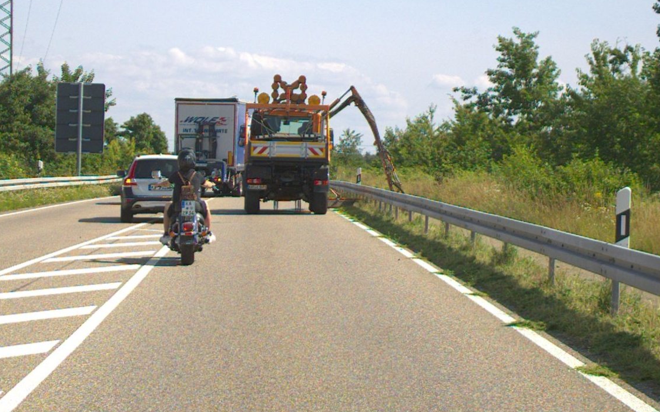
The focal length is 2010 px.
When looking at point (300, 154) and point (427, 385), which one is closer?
point (427, 385)

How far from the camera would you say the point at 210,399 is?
41.0ft

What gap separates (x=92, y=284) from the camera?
22.9 m

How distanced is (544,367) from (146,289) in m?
8.26

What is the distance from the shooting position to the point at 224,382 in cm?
1360

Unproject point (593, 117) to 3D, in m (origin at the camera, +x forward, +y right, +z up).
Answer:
(64.04, 8.34, 2.80)

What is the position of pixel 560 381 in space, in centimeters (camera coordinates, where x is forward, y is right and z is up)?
(1390, 158, -119)

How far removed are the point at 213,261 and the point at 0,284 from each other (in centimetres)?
553

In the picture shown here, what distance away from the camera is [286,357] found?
15233mm

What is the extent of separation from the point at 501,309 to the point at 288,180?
33.7 meters

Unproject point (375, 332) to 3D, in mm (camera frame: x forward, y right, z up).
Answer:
(17528, 392, -1093)

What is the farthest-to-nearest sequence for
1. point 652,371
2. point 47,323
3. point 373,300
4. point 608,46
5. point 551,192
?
point 608,46 → point 551,192 → point 373,300 → point 47,323 → point 652,371

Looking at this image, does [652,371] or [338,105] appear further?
[338,105]

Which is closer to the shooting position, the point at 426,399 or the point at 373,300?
the point at 426,399

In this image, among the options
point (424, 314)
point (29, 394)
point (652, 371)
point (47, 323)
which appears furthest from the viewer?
point (424, 314)

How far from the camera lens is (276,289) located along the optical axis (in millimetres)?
22630

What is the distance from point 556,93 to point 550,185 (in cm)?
2705

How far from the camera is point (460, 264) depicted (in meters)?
27.9

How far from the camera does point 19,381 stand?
43.7ft

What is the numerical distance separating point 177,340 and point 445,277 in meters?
9.36

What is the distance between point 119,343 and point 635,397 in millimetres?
4819

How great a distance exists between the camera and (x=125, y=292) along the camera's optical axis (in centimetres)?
2196

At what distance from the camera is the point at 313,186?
5426 cm
